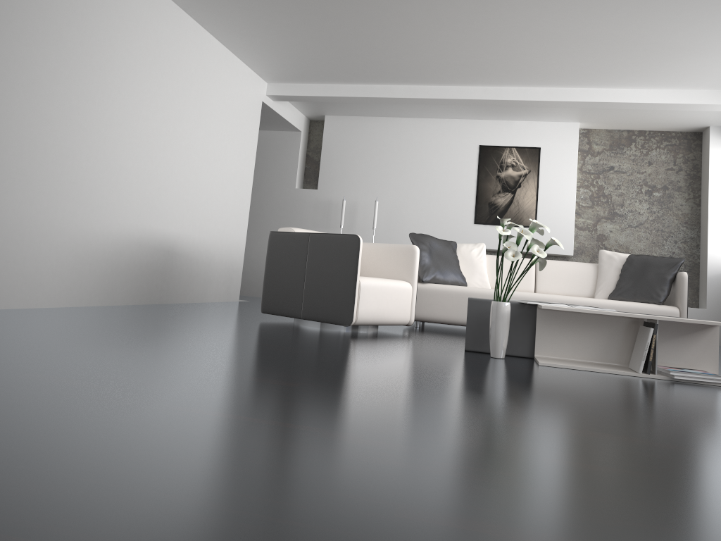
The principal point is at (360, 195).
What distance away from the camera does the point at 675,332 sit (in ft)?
11.3

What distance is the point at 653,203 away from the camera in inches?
296

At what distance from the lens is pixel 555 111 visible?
23.7ft

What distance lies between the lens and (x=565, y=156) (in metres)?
7.57

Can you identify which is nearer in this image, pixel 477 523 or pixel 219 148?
pixel 477 523

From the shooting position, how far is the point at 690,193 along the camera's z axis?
24.4ft

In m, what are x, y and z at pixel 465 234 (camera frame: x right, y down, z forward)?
(1.31, 0.48, 7.70)

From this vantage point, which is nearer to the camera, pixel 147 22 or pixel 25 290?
pixel 25 290

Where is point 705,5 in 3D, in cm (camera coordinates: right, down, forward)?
(244, -135, 440)

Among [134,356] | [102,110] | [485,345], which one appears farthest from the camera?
[102,110]

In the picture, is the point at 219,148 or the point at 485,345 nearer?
the point at 485,345

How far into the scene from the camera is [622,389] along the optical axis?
2.66 meters

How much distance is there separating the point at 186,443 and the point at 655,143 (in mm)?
7578

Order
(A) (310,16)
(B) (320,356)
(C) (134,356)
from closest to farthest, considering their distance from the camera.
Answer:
(C) (134,356) → (B) (320,356) → (A) (310,16)

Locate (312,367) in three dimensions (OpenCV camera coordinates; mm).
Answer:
(-190, 685, 2482)

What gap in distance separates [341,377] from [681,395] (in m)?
1.51

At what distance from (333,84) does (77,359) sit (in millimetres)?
5205

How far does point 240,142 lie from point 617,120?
4.41 m

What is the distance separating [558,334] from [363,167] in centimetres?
485

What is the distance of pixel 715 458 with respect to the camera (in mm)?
1578

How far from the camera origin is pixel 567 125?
25.0ft

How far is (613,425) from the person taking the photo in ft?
6.13

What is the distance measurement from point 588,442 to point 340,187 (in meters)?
6.66
